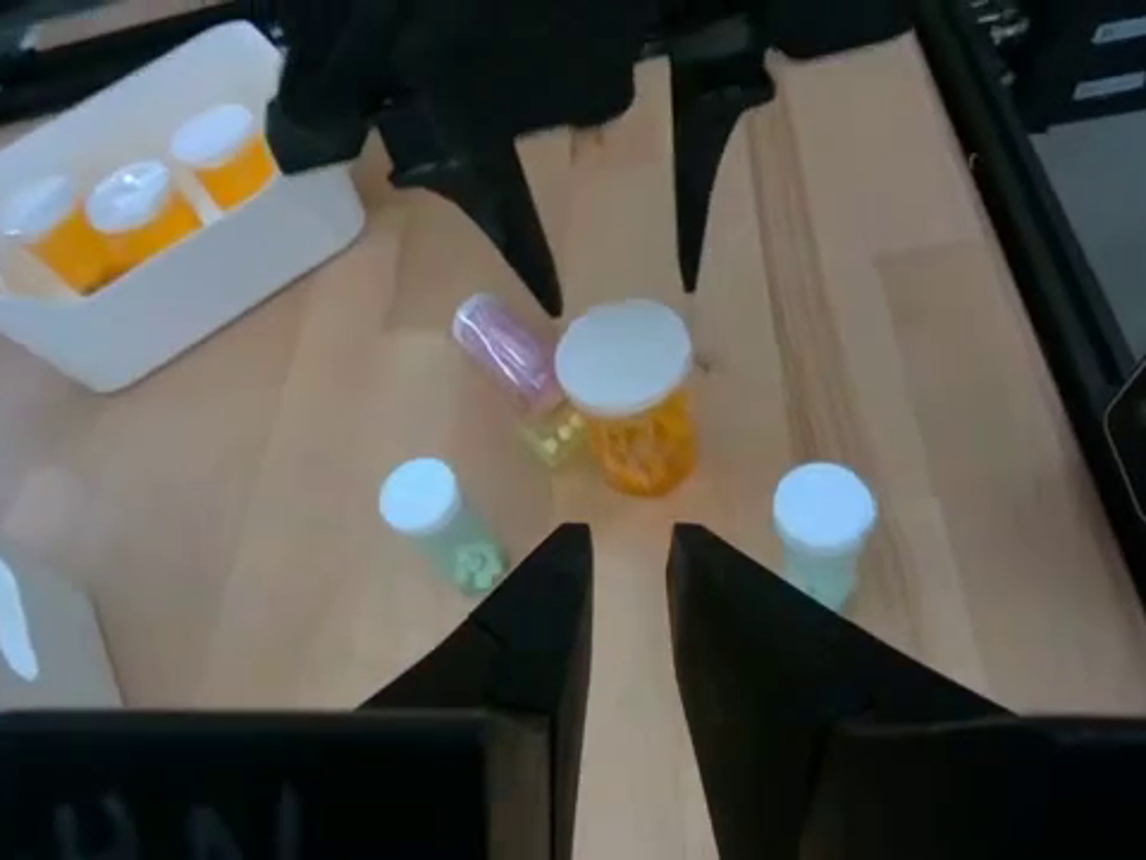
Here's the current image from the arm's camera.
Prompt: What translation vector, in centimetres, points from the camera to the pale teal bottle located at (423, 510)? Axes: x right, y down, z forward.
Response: -4.2, 2.3, 24.7

